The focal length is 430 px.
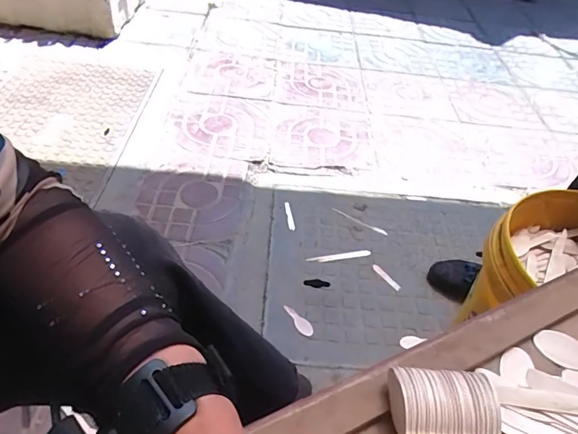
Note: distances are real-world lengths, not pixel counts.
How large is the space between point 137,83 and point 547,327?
55.21 inches

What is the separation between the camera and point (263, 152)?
4.119ft

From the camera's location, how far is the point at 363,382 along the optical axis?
13.49 inches

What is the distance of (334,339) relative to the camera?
0.865 m

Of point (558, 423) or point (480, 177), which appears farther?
point (480, 177)

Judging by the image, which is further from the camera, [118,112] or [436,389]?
[118,112]

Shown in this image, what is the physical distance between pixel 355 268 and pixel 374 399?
0.677 meters

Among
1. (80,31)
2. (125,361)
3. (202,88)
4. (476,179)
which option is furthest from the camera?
(80,31)

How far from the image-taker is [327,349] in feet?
2.747

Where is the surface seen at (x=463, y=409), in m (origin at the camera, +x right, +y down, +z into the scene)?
(0.126, 0.139, 0.313)

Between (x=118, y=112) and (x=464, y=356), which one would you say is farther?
(x=118, y=112)

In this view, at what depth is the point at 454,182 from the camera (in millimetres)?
1252

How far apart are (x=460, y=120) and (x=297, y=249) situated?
857 millimetres

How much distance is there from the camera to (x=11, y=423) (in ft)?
2.268

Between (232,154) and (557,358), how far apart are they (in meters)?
0.973

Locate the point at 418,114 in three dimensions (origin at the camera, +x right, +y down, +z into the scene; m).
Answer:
(0.442, -0.349, 1.472)

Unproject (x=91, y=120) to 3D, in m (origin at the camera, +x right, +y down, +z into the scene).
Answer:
(-0.582, -0.283, 1.277)

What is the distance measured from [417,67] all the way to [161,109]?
1.013 m

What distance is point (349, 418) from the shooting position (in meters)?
0.322

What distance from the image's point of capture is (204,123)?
4.269 feet

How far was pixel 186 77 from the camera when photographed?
143.5cm

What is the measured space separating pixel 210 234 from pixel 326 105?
2.343 ft

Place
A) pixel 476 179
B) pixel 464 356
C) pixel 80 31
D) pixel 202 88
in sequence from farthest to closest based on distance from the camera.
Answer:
1. pixel 80 31
2. pixel 202 88
3. pixel 476 179
4. pixel 464 356
